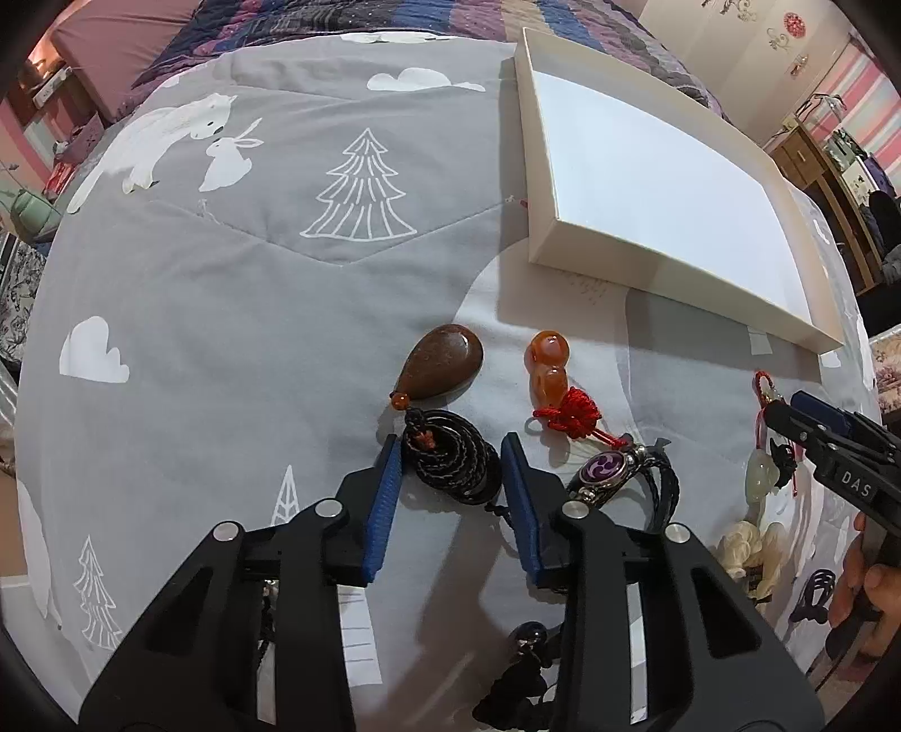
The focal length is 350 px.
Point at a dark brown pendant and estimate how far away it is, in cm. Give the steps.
Pixel: (449, 354)
Edges: (395, 387), (478, 338)
Size in pixels = sqrt((478 - 395)^2 + (387 - 338)^2) = 96 px
True size ≈ 3.6 cm
Distance from the camera = focal length * true size / size in pixels = 350 * 3.6 / 96 = 13.1 cm
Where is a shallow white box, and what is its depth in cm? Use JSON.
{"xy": [649, 194], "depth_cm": 18.5}
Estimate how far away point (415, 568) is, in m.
0.114
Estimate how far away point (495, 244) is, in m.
0.154
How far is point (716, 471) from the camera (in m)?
0.141
